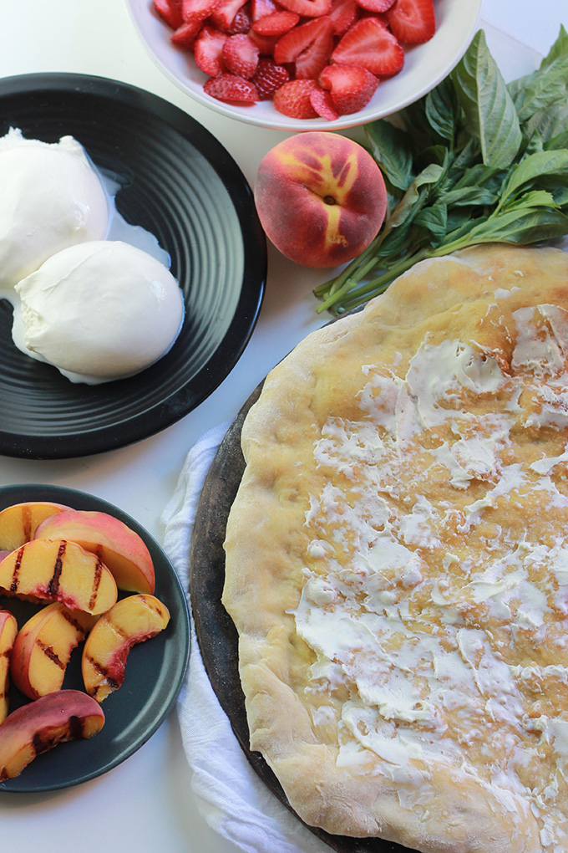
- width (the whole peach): 7.1 cm
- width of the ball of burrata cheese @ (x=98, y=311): 9.3 cm
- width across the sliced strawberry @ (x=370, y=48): 2.8 cm
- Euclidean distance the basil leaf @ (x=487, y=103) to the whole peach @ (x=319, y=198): 11.4 cm
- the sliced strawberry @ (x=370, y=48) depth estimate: 61.3 cm
